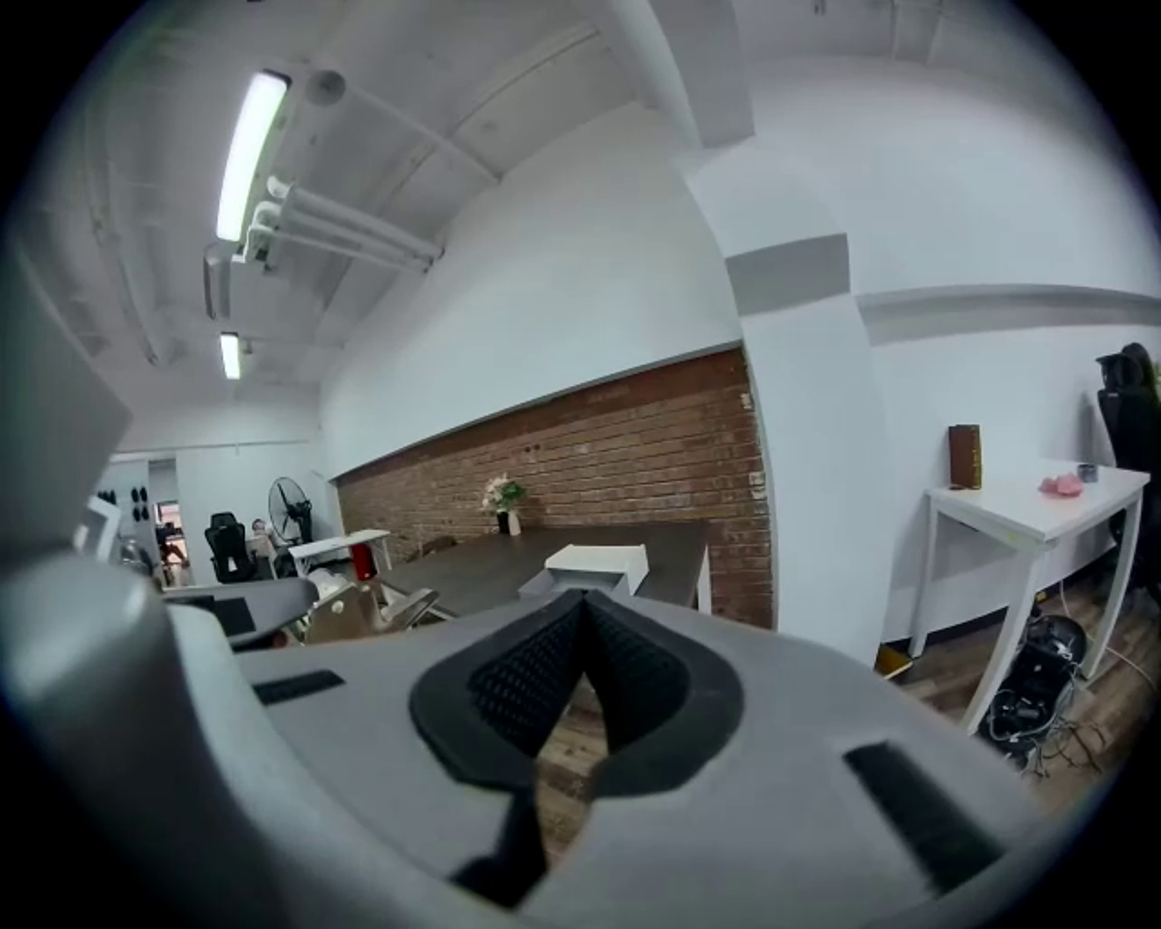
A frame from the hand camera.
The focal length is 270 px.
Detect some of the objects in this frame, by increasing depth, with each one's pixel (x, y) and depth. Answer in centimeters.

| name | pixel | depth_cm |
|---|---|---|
| white box | [608, 568] | 62.4 |
| red bin | [363, 559] | 286.1 |

